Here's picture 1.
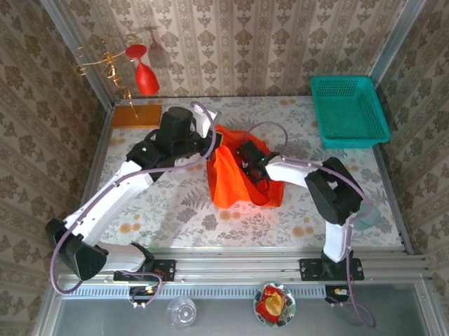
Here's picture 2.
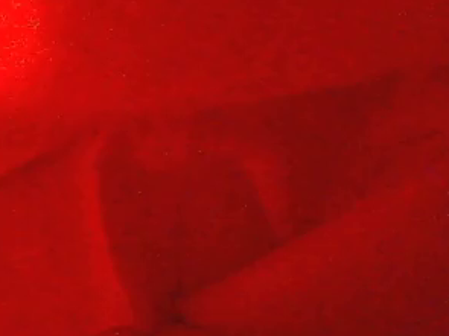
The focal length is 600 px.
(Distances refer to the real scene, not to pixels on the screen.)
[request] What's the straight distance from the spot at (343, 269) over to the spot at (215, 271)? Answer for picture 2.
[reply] 19mm.
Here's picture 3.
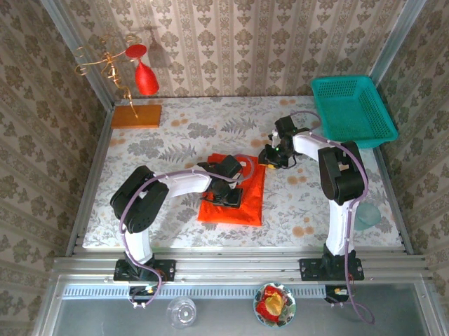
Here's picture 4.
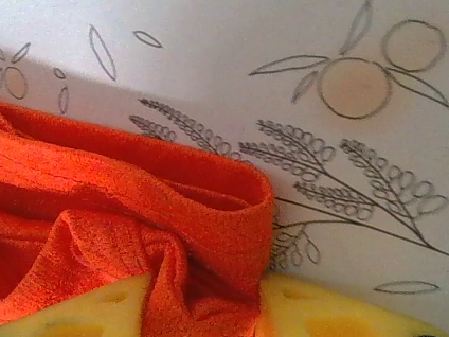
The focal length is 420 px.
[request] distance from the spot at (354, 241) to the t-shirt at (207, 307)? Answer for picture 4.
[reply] 32mm.
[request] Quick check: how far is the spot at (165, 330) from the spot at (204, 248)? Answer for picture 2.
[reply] 14mm.
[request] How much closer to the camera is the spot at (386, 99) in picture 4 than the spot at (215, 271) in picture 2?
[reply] 26mm.
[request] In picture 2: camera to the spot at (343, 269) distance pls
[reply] 92mm.
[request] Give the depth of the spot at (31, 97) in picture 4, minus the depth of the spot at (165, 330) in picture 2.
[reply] 20mm.
